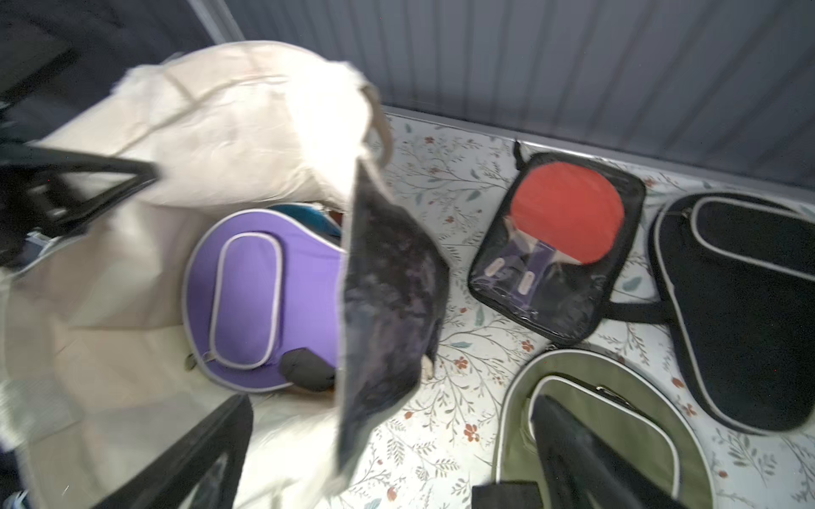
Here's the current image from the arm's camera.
Camera view: the bag seen at column 567, row 303 left or right of the gripper?
right

Tell me the distance from the viewpoint to the bag seen at column 567, row 303. Report lengths in cm. A rough figure will do.
37 cm

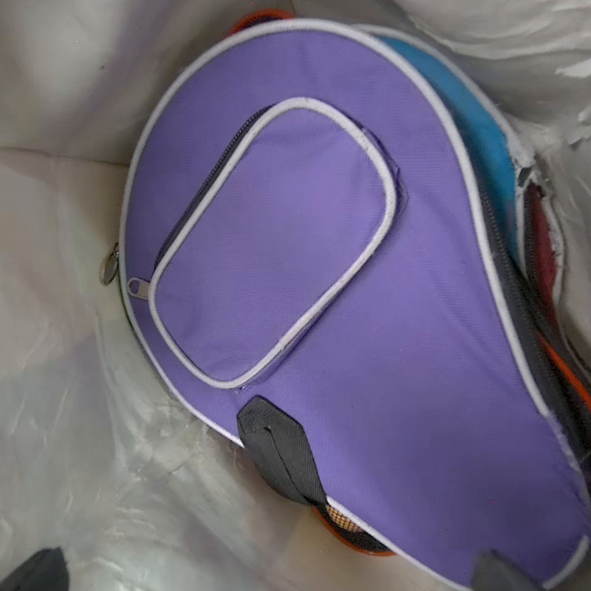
Camera view: the bag seen at column 342, row 241 left or right of the gripper?
right

Tell me the distance from the viewpoint to the bag seen at column 342, row 241. Report lengths in cm. A rough figure will do.
18 cm

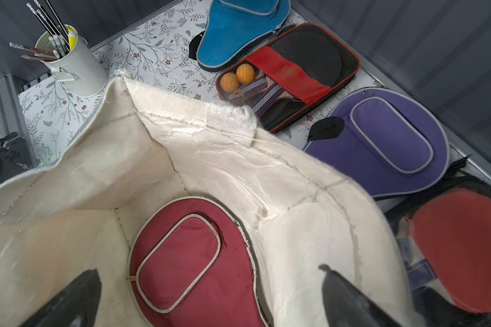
Camera view: the red-black pack seen at column 286, row 79 left or right of the gripper?
right

Tell me the distance from the viewpoint to the red-black pack seen at column 286, row 79. Report lengths in cm. A rough figure will do.
46 cm

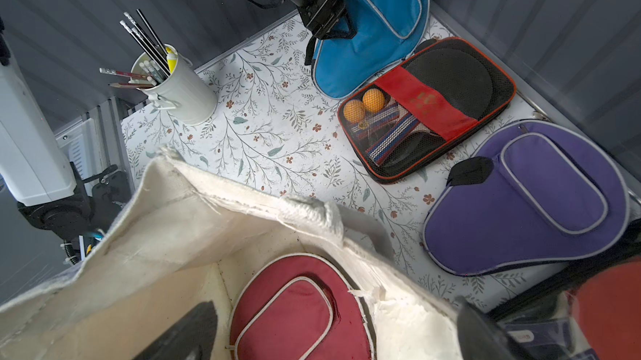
Camera view: the red-black pack seen at column 405, row 119 left or right of the gripper?
right

Tell me the distance from the viewpoint to the red-black pack seen at column 405, row 119. Report lengths in cm. A rough figure will do.
41 cm

